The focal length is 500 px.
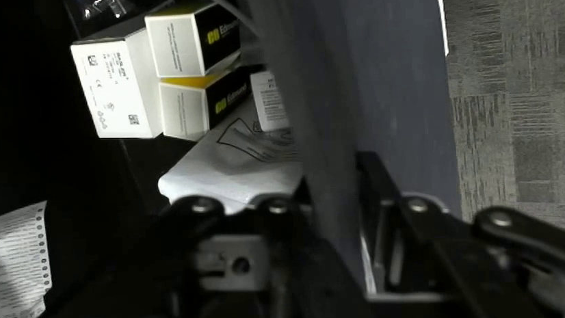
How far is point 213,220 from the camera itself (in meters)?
0.120

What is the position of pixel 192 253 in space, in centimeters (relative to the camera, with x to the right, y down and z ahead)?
(-1.9, 2.0, 10.7)

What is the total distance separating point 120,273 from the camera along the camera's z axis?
10.0 centimetres

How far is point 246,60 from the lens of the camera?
1.174 feet

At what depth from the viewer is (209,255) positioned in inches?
4.20

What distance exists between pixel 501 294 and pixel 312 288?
1.31 inches

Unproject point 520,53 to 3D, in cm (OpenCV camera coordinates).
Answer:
(58.1, -25.9, 125.7)

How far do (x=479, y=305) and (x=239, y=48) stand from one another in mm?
289

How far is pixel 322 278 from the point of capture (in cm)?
9.5

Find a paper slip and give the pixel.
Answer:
(19, 271)

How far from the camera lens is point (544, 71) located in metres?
1.254

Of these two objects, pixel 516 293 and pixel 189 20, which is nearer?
pixel 516 293

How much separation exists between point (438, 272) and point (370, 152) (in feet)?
0.232

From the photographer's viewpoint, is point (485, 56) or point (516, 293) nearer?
point (516, 293)

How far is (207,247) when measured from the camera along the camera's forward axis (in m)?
0.109

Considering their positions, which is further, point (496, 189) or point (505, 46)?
point (496, 189)

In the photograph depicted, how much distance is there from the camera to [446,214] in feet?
0.427

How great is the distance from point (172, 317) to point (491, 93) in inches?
54.06

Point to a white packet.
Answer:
[235, 161]
